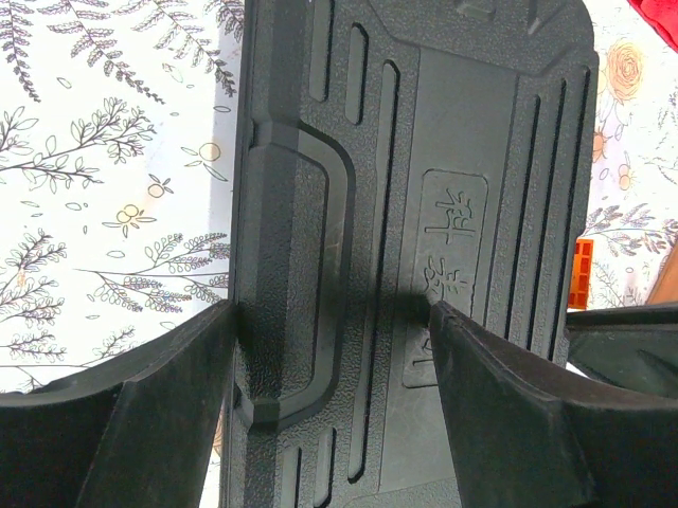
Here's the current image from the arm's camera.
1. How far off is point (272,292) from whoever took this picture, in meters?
around 0.123 meters
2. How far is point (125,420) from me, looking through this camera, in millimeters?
around 73 millimeters
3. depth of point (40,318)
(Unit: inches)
around 6.3 inches
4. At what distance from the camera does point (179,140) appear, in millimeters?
around 170 millimeters
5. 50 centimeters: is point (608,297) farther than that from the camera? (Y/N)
N
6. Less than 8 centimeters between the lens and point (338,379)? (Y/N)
N
